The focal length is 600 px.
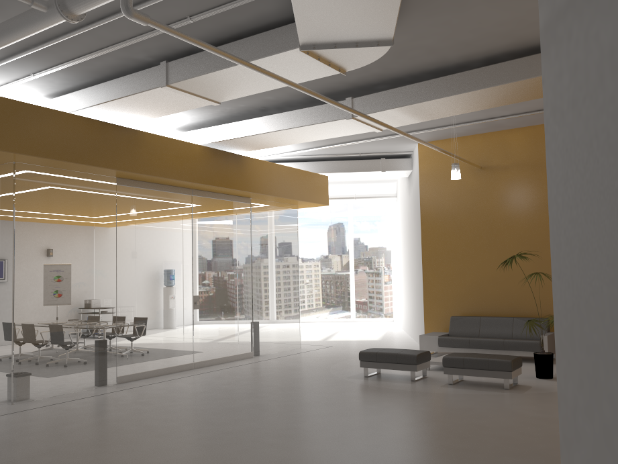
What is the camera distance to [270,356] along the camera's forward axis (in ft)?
39.9

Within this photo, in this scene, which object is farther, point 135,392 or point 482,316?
point 482,316

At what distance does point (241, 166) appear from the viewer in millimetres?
11422

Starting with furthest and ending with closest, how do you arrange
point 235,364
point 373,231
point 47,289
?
point 373,231 → point 235,364 → point 47,289

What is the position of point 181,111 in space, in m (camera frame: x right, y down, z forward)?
(-1.89, -1.79, 8.80)

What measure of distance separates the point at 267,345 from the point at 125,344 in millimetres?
3739

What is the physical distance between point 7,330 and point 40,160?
235 centimetres

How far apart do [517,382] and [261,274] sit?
18.8ft

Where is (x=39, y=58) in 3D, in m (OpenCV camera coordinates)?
(-3.47, -2.23, 7.61)

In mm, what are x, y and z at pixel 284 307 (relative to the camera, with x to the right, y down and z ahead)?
(-536, 1680, 13155)

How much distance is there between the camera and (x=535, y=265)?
38.3 feet

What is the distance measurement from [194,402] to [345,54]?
15.7ft

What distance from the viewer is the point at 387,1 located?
545cm

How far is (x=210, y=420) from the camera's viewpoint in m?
6.82

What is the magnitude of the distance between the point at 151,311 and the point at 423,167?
21.7ft

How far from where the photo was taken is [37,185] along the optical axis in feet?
27.5

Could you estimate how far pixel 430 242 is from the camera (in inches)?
507

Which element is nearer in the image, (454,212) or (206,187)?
(206,187)

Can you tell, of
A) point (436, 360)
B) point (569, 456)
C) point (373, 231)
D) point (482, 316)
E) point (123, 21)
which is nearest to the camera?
point (569, 456)

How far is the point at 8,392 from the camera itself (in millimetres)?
7895

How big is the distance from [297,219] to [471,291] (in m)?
4.18

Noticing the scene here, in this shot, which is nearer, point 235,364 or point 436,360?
point 436,360

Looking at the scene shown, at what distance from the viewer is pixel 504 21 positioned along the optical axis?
692cm
